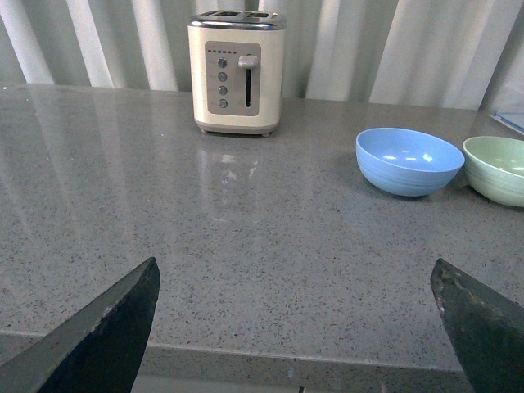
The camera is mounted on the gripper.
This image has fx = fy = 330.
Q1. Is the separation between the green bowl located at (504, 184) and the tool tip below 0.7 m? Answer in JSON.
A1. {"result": true}

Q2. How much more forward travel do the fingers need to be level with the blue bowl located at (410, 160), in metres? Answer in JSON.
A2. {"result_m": 0.359}

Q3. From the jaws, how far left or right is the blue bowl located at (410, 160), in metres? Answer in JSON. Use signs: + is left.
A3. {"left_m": -0.206}

